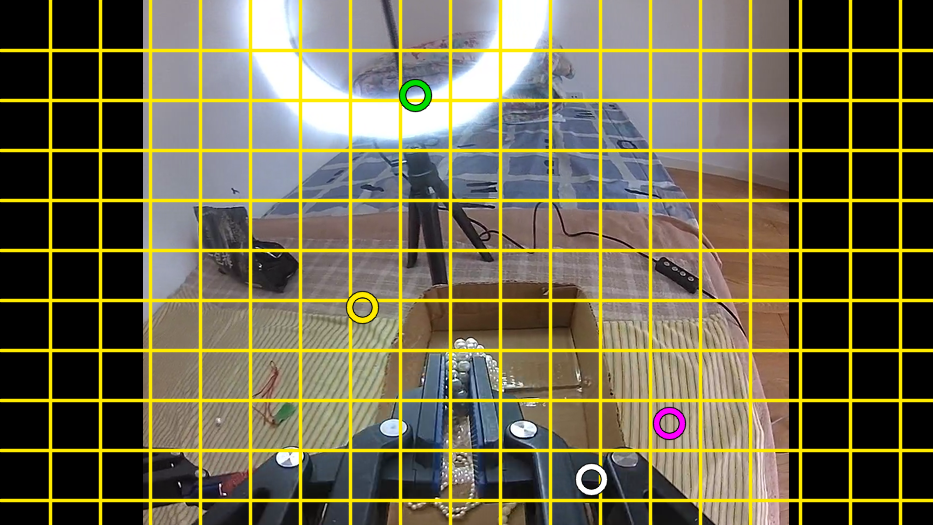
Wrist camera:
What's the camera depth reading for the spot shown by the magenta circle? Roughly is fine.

Close to 239 mm.

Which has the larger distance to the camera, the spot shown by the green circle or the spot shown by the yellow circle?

Looks like the spot shown by the yellow circle.

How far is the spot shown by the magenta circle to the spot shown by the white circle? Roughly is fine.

About 257 mm.

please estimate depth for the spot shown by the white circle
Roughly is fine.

Looks like 62 mm.

